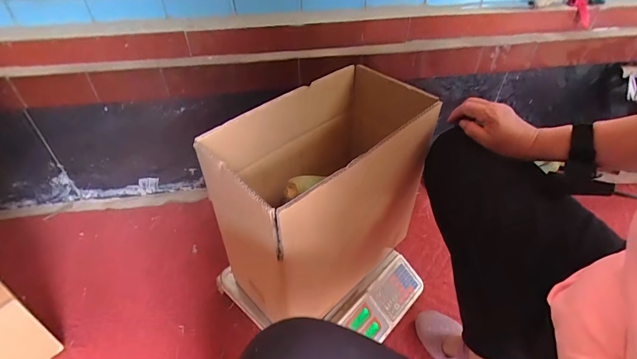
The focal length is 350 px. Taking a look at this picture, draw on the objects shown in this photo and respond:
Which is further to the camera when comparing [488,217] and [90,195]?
[90,195]

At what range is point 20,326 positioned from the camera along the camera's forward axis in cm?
60.8

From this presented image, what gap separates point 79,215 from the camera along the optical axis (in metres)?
0.98

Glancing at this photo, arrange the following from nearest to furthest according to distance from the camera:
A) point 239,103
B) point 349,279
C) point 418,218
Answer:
point 349,279, point 239,103, point 418,218

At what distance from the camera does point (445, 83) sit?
961 mm

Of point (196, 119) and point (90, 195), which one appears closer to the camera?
point (196, 119)

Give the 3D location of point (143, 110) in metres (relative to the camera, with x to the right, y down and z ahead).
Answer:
(-0.432, -0.171, 0.869)

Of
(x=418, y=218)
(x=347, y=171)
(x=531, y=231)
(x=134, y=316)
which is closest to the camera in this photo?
(x=347, y=171)

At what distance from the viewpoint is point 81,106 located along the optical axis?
80.4cm

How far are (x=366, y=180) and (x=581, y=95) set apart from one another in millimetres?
1072

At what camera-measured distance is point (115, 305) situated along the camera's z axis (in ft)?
2.54

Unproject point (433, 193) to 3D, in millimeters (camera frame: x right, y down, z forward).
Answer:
(189, 23, 578)

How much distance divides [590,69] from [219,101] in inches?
45.32

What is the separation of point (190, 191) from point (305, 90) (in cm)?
61.9

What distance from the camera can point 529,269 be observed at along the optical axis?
53.1 cm

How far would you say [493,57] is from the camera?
2.969ft

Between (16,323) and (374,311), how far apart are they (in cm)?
64.1

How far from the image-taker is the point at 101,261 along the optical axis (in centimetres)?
85.9

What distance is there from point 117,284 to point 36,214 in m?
0.39

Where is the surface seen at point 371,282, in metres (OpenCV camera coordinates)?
(0.112, 0.217, 0.739)

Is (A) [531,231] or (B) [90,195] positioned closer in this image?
(A) [531,231]

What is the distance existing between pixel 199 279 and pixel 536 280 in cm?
66.1

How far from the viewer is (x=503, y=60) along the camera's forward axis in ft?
2.96
